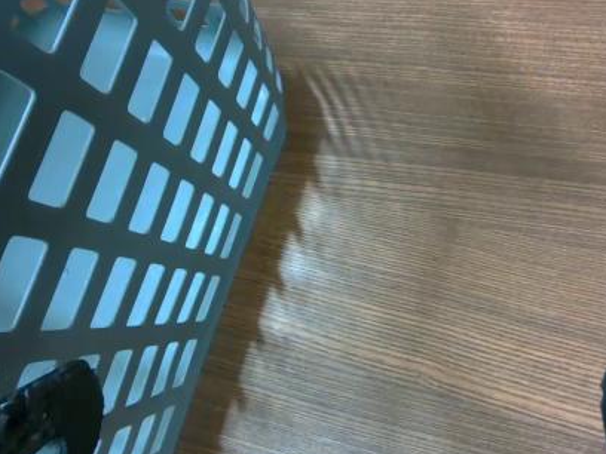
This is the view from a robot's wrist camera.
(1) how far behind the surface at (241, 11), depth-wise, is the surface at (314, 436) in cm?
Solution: 4.1
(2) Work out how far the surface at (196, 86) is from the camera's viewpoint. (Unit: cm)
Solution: 23.3
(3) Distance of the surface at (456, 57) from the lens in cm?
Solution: 31.5
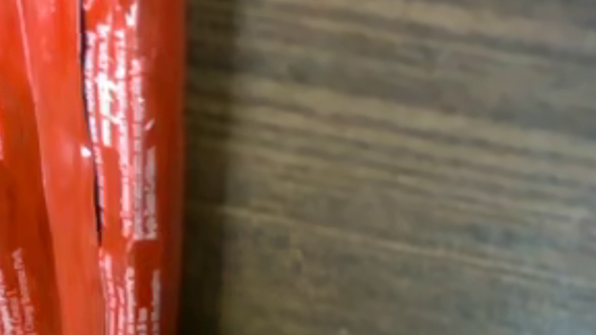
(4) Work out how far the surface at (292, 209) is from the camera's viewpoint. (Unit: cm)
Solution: 8.1
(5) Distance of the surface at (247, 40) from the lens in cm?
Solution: 7.3
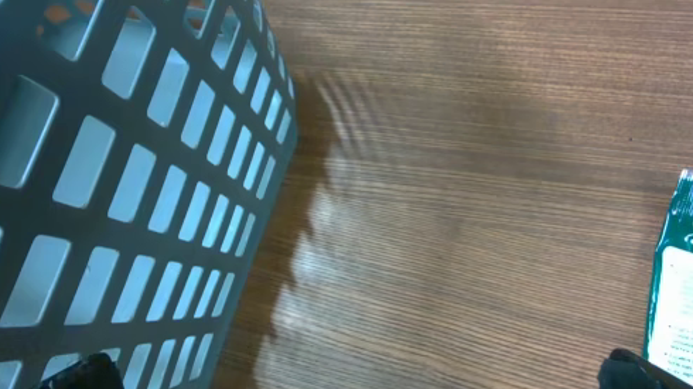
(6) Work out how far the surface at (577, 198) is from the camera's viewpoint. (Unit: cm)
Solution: 28.2
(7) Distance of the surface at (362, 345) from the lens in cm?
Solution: 29.0
